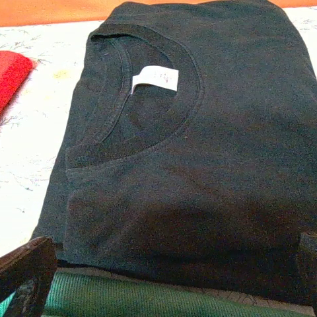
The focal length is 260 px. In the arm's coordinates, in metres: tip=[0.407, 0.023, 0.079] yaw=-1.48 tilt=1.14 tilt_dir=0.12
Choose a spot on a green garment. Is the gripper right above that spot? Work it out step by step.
Green garment: at (144, 300)
Spot straight below the gripper: (183, 286)
Error right in the image ≈ -0.020 m
Error up in the image ≈ -0.009 m
Image right, in the arm's axes = (cos(yaw), sin(yaw)) = (cos(-1.48), sin(-1.48)) = (0.091, -0.996)
Image up, in the arm's axes = (-sin(yaw), cos(yaw)) = (0.996, 0.091)
Move = error right × image right + error up × image up = -0.020 × (0.091, -0.996) + (-0.009) × (0.996, 0.091) = (-0.011, 0.019) m
Goal = tip + move = (0.407, 0.023) + (-0.011, 0.019) = (0.396, 0.042) m
Length of the move = √((-0.011)² + 0.019²) = 0.022 m
Lined up (within 0.02 m)? 0.022 ≥ 0.02, so no
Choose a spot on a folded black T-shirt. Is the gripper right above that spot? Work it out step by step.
Folded black T-shirt: at (210, 145)
Spot straight below the gripper: (183, 286)
Error right in the image ≈ 0.025 m
Error up in the image ≈ 0.097 m
Image right, in the arm's axes = (cos(yaw), sin(yaw)) = (cos(-1.48), sin(-1.48)) = (0.091, -0.996)
Image up, in the arm's axes = (-sin(yaw), cos(yaw)) = (0.996, 0.091)
Move = error right × image right + error up × image up = 0.025 × (0.091, -0.996) + 0.097 × (0.996, 0.091) = (0.099, -0.016) m
Goal = tip + move = (0.407, 0.023) + (0.099, -0.016) = (0.506, 0.007) m
Length of the move = √(0.099² + (-0.016)²) = 0.100 m
Lined up (within 0.02 m)? 0.100 ≥ 0.02, so no
